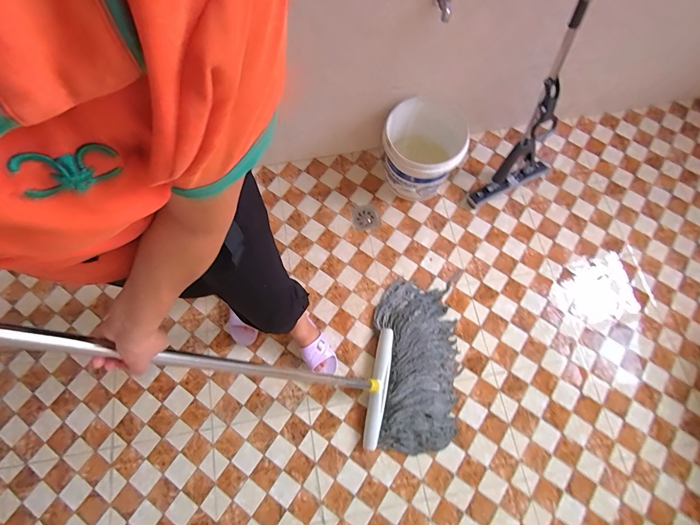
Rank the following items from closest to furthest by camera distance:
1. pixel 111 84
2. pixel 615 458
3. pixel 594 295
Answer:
pixel 111 84 → pixel 615 458 → pixel 594 295

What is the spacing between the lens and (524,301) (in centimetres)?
117.7

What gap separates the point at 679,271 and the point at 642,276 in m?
0.121

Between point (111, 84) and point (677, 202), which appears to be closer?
point (111, 84)

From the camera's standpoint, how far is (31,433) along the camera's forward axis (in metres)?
1.049

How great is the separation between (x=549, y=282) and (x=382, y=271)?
1.871 ft

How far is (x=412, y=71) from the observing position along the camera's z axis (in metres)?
1.067

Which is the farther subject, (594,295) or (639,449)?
(594,295)

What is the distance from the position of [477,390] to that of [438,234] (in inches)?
21.00

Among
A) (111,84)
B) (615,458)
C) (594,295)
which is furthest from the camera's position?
(594,295)

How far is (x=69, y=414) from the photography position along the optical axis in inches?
41.75

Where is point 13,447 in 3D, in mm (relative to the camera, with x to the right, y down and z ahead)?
(-1010, 555, 1038)

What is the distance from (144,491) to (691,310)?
180.8cm

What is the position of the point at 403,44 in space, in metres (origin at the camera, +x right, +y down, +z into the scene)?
(0.159, -0.648, 1.029)

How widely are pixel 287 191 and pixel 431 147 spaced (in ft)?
1.754

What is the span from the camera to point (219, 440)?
3.412 ft

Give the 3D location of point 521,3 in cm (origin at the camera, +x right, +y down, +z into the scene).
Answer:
(41.1, -62.1, 82.9)

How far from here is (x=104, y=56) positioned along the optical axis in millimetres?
133

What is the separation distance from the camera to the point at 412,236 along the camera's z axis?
4.082 feet

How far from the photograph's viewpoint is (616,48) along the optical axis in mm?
1098

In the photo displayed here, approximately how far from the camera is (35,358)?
1121 mm

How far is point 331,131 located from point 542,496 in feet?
4.474

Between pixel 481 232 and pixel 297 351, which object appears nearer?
pixel 297 351
